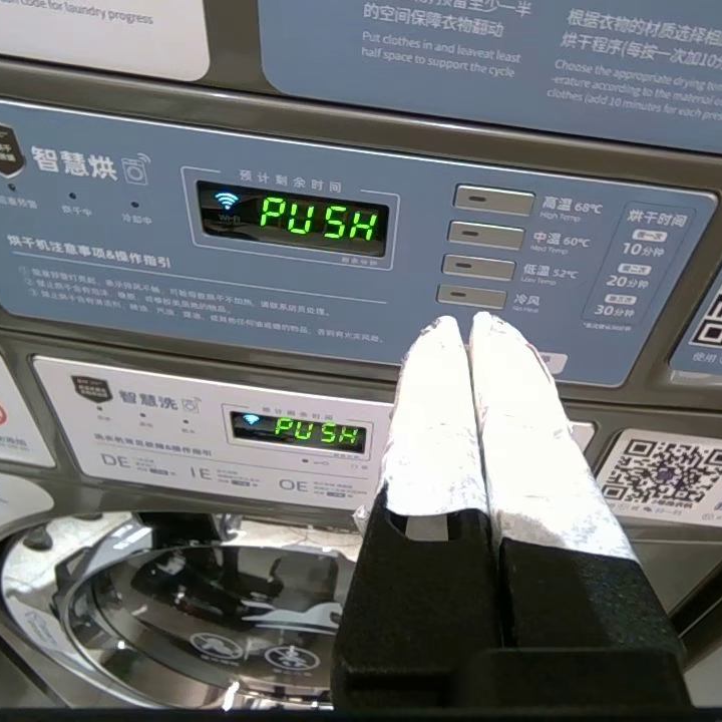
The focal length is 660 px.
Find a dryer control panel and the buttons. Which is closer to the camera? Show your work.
Dryer control panel: pixel (99, 251), depth ~ 25.6 cm
Buttons: pixel (491, 201), depth ~ 22.9 cm
Comparison: 22.9 < 25.6
Closer: buttons
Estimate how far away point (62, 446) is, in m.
0.37
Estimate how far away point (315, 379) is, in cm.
30.8
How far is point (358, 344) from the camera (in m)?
0.29
